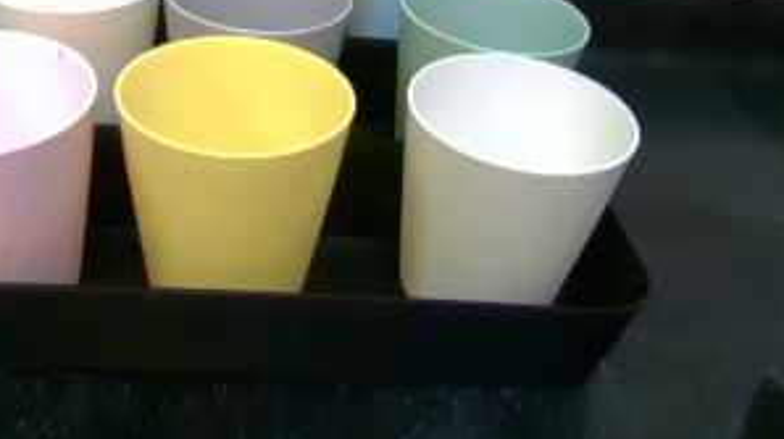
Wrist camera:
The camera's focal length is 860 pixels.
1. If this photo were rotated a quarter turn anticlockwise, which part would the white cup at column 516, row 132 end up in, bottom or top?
Top
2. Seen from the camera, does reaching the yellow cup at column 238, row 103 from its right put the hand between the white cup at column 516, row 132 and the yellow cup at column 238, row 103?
Yes
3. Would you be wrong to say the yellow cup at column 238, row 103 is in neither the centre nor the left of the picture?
Yes
